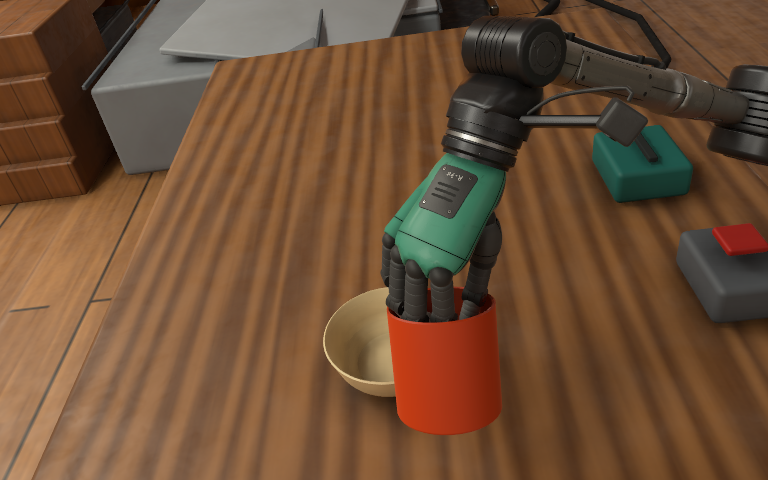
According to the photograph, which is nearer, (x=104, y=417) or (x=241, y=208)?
(x=104, y=417)

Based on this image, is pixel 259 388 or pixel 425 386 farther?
pixel 259 388

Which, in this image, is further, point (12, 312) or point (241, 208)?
point (12, 312)

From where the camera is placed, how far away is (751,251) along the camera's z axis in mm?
676

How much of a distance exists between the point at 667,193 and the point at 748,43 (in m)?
2.450

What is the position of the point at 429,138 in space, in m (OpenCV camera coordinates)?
(0.076, -0.170, 1.095)

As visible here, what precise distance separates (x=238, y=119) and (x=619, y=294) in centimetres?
79.9

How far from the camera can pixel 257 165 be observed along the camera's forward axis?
1099 mm

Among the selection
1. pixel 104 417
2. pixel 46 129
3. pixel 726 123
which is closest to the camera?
pixel 726 123

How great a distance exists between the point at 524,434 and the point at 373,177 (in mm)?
512

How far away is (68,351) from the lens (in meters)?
1.861

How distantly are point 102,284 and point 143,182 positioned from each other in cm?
61.6

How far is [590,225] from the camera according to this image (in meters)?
0.857

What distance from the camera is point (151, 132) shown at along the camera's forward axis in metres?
2.509

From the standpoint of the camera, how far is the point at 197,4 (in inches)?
121.44

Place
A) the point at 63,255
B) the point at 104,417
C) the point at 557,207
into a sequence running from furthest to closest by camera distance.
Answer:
1. the point at 63,255
2. the point at 557,207
3. the point at 104,417

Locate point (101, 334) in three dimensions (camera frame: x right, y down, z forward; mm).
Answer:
(-353, 118, 814)

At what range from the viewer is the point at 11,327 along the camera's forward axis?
1978 mm

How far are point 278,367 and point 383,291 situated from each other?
0.145 m

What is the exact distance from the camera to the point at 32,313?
2.018 meters

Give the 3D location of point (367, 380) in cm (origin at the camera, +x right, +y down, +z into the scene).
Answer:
(-1.7, 14.9, 69.0)

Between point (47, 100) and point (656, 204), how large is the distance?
7.485ft

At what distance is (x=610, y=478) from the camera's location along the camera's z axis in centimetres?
57.5
